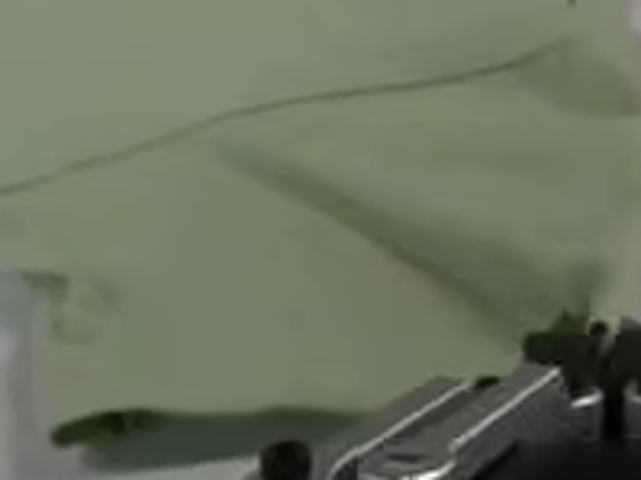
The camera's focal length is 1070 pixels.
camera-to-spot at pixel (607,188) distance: 285 millimeters
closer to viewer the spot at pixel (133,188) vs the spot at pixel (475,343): The spot at pixel (475,343)
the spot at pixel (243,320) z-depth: 264 millimeters
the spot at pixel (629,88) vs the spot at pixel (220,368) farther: The spot at pixel (629,88)
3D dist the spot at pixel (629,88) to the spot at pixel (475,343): 107 millimeters
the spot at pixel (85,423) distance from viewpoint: 245 millimeters
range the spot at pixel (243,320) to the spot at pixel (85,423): 41 millimeters
